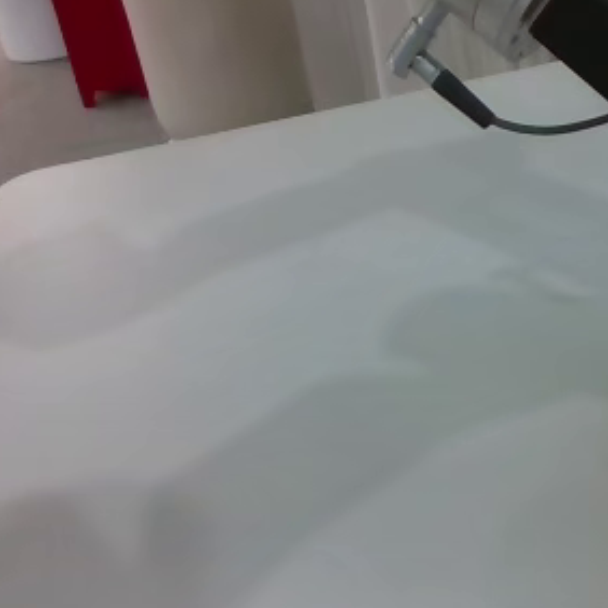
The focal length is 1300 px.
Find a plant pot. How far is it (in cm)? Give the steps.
Pixel: (214, 26)
Endpoints: (136, 45), (292, 12)
Span in pixels = √((292 − 136)² + (45 − 12)²) = 159 px
Real span ≈ 22.8 cm
Distance = focal length × real span ÷ span in pixels = 1300 × 22.8 ÷ 159 = 186.4 cm
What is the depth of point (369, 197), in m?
0.635
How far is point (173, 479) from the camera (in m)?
0.448
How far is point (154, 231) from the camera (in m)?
0.638
